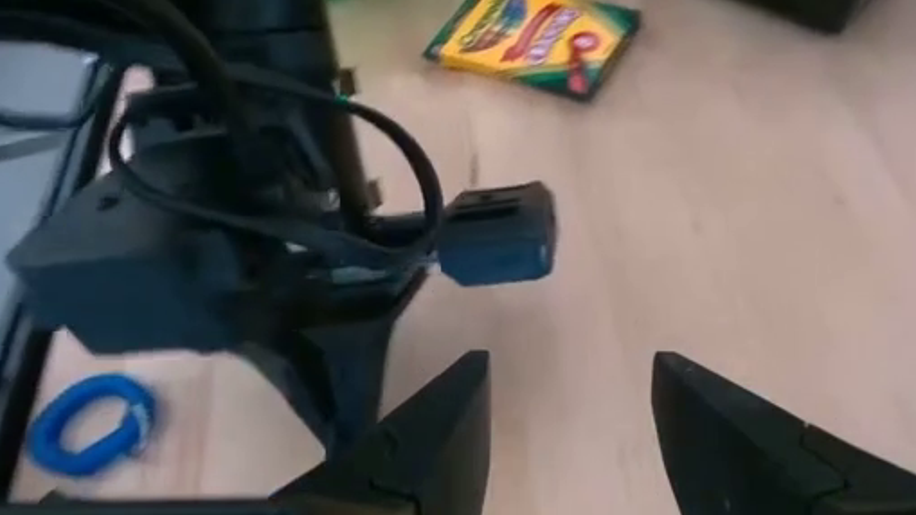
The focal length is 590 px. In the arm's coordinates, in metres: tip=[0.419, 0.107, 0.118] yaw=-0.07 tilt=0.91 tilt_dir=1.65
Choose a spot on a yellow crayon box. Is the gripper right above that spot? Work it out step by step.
Yellow crayon box: pixel (533, 36)
Spot straight below the gripper: (615, 501)
Gap right in the picture ≈ -0.028 m
Gap up in the picture ≈ 0.252 m
Picture right, in the arm's axes = (cos(yaw), sin(yaw)) = (cos(-0.07), sin(-0.07)) = (0.998, -0.070)
Picture up, in the arm's axes = (-sin(yaw), cos(yaw)) = (0.070, 0.998)
Move = gap right × picture right + gap up × picture up = -0.028 × (0.998, -0.070) + 0.252 × (0.070, 0.998) = (-0.010, 0.253) m
Goal = tip + move = (0.419, 0.107) + (-0.010, 0.253) = (0.409, 0.360) m
Length of the move = √((-0.010)² + 0.253²) = 0.253 m
Lined up (within 0.02 m)? 0.253 ≥ 0.02, so no
